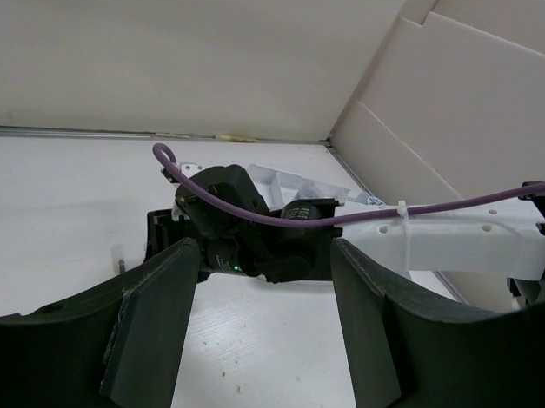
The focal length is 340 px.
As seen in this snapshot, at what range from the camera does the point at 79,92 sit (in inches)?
24.10

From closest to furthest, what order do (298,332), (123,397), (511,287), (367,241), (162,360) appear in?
(123,397)
(162,360)
(367,241)
(511,287)
(298,332)

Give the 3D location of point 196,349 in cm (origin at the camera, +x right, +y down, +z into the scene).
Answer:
(-9.9, 19.1, 44.4)

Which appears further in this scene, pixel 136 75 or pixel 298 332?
pixel 136 75

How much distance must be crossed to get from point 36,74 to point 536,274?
0.721 metres

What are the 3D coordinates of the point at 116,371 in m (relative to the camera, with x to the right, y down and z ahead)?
(-0.035, 0.038, 0.076)

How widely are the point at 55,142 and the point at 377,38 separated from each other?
78.2 centimetres

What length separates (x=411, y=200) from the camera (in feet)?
2.914

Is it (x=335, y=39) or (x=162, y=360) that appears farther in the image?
(x=335, y=39)

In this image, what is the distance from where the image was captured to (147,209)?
57.9cm

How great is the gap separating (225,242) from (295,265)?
0.075 metres

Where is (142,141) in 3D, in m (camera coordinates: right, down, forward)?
(-0.268, -0.128, 0.703)

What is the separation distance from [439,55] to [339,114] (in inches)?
12.13

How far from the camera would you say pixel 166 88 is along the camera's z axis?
68.9cm

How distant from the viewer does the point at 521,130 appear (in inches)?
26.67

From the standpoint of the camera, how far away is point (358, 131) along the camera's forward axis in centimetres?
100.8

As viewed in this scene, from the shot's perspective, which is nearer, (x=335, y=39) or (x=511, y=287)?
(x=511, y=287)

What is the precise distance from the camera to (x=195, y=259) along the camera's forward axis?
146 mm

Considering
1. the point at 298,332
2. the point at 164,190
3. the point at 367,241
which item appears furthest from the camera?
the point at 164,190

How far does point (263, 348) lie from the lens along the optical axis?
48.3 cm

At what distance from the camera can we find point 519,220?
0.908ft

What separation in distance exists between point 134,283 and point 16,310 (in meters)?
0.407

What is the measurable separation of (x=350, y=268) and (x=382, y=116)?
913 mm
